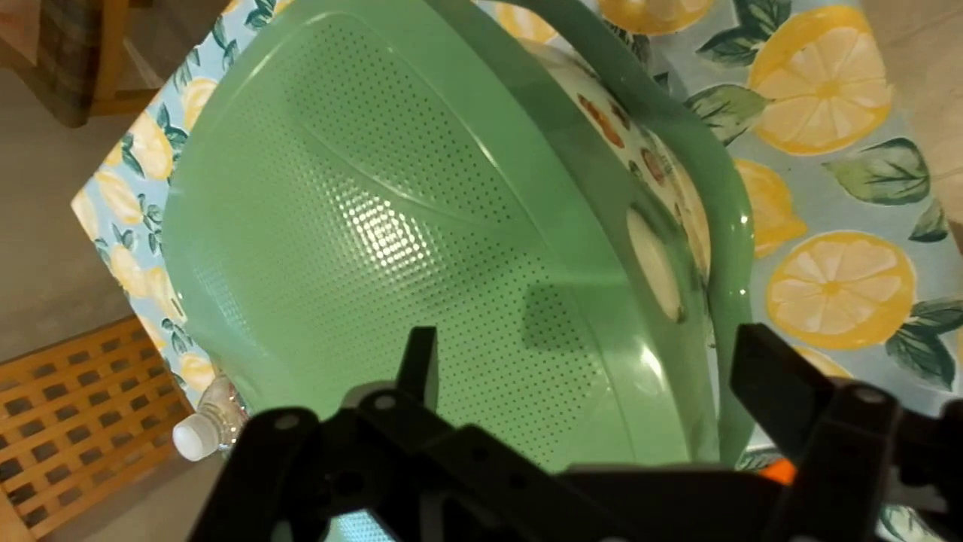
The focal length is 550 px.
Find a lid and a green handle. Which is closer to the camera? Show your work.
Lid: at (195, 431), depth ≈ 35.4 cm
Green handle: at (657, 111), depth ≈ 27.8 cm
Compare the depths: 27.8 < 35.4
Answer: green handle
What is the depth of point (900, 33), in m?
0.797
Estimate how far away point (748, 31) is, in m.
0.319
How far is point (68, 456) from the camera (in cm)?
127.3
